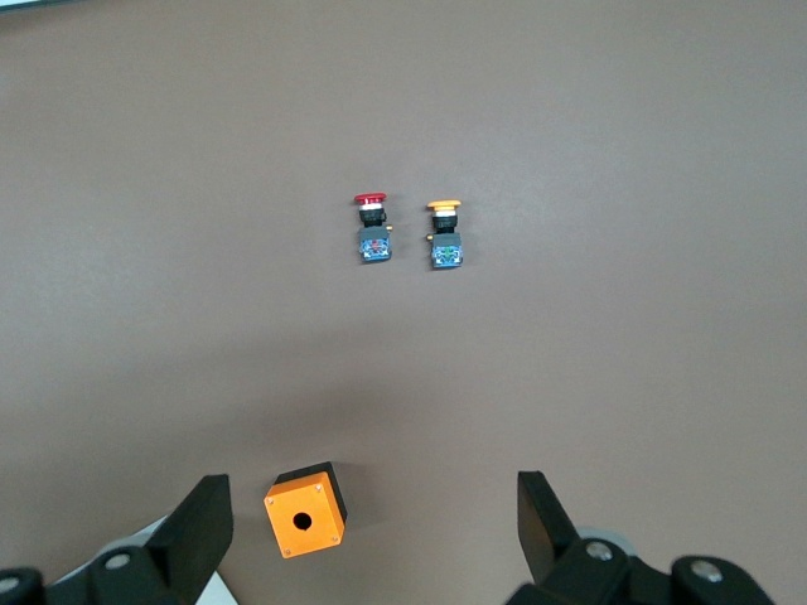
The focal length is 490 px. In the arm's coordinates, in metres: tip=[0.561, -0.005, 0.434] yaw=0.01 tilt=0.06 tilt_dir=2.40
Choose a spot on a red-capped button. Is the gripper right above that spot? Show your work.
Red-capped button: pixel (372, 227)
Spot straight below the gripper: (409, 325)
Gap right in the picture ≈ -0.039 m
Gap up in the picture ≈ 0.117 m
Picture right, in the arm's axes = (cos(yaw), sin(yaw)) = (cos(0.01), sin(0.01)) = (1.000, 0.010)
Picture up, in the arm's axes = (-sin(yaw), cos(yaw)) = (-0.010, 1.000)
Move = gap right × picture right + gap up × picture up = -0.039 × (1.000, 0.010) + 0.117 × (-0.010, 1.000) = (-0.040, 0.117) m
New position = tip + move = (0.561, -0.005) + (-0.040, 0.117) = (0.521, 0.112) m
Length of the move = √((-0.040)² + 0.117²) = 0.124 m
Lined up (within 0.02 m)? 0.124 ≥ 0.02, so no
